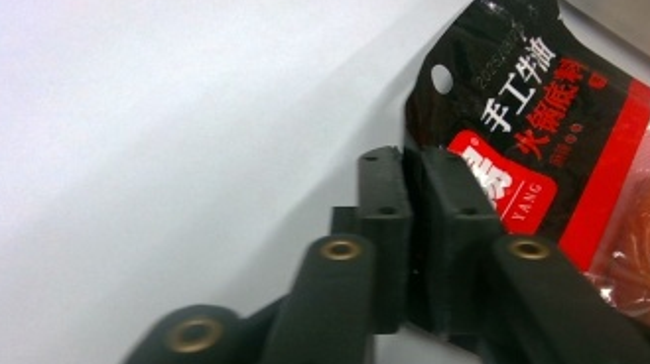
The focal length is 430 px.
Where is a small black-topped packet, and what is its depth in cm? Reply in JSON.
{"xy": [520, 101], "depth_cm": 10.7}
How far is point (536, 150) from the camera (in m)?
0.105
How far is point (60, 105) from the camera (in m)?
0.119
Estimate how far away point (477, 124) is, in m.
0.105
